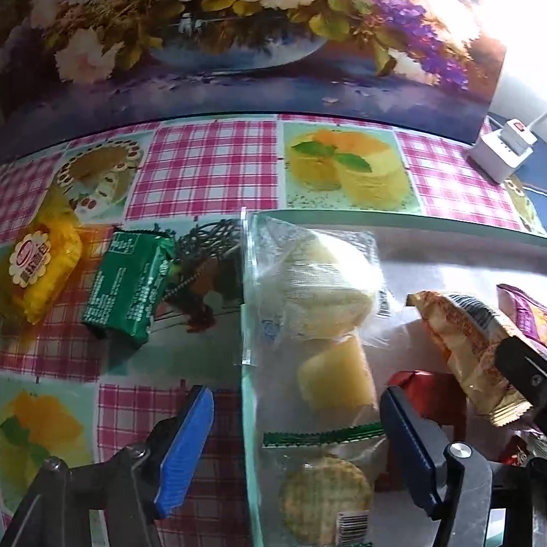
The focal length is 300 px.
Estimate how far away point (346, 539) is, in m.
0.128
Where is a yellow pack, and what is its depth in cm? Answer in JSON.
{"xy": [39, 270], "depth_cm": 15.3}
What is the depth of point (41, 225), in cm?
15.5
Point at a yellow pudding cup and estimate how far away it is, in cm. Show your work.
Location: (335, 376)
Endpoints: (325, 349), (344, 411)
Apparent span = sqrt((344 - 325)^2 + (411 - 349)^2) = 65 px
True span: about 3.4 cm
Depth = focal length * true span / apparent span = 300 * 3.4 / 65 = 15.7 cm
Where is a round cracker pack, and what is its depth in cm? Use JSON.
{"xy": [326, 497], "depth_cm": 13.5}
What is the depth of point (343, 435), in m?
0.154
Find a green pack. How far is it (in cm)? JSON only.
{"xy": [128, 285], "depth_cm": 16.5}
